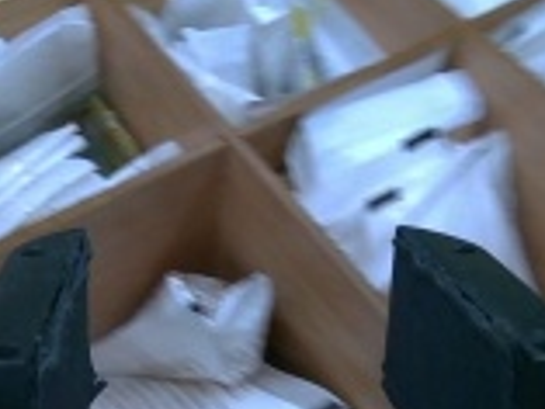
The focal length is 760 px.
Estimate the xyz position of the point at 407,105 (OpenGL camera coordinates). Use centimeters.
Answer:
(3.1, 2.3, -18.6)

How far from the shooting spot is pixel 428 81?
0.192 m

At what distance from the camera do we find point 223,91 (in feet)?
0.611

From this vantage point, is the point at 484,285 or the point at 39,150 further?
the point at 39,150

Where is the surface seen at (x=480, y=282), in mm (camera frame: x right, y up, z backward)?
(23, -9, -88)

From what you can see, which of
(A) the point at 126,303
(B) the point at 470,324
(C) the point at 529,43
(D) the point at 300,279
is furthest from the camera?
(C) the point at 529,43

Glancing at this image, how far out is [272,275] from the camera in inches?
6.58

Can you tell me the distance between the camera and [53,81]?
191 mm

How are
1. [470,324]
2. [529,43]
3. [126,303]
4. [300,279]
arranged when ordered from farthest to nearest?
[529,43], [126,303], [300,279], [470,324]

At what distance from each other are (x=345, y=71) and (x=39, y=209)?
9.3 cm

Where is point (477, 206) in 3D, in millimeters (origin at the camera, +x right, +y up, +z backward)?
(47, -1, -185)

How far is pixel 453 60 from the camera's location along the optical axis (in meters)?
0.196

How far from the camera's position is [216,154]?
163mm

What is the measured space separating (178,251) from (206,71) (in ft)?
0.155

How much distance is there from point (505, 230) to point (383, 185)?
37 millimetres

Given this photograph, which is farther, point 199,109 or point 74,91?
point 74,91

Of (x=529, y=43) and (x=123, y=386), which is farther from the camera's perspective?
(x=529, y=43)

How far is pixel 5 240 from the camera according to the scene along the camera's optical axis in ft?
0.458

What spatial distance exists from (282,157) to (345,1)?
68 mm

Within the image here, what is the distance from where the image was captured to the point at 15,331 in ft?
0.240

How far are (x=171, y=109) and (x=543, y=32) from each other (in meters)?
0.099

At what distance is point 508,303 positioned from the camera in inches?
3.28
